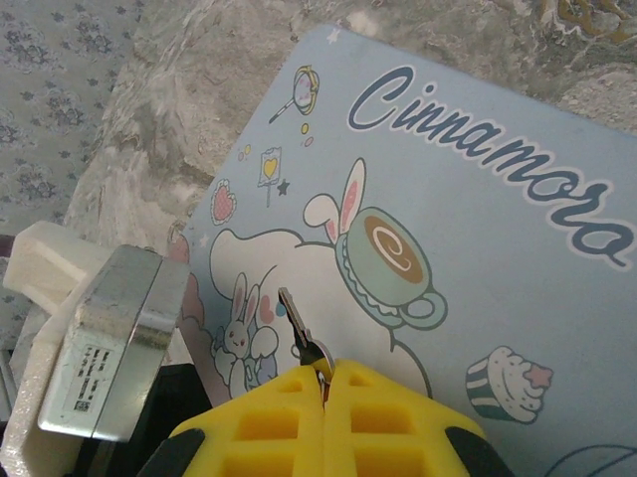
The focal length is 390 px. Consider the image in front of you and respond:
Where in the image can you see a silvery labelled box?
[110, 339]

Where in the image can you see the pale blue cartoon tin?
[478, 229]

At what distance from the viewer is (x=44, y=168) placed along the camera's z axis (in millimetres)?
557

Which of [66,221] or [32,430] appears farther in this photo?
[66,221]

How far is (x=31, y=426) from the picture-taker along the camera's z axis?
0.301ft

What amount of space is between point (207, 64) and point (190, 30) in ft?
0.260

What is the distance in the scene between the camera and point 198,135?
1.114 feet

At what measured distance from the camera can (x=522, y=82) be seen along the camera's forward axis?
166mm

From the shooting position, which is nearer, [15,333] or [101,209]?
[101,209]

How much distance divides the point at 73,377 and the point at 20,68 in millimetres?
596

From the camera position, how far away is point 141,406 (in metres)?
0.097

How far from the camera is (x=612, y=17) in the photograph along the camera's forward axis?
0.149 meters

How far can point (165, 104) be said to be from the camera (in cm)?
40.2

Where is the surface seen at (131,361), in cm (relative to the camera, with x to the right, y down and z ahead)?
(-4.7, 3.0, 9.5)

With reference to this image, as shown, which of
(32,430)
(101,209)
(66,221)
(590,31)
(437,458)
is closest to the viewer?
(437,458)

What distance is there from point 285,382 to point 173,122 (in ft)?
1.173

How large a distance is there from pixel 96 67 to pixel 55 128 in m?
0.108

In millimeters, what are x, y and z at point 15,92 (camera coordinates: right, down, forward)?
(-406, -193, 512)

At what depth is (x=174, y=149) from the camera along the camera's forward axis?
363 mm

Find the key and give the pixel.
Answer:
(297,326)
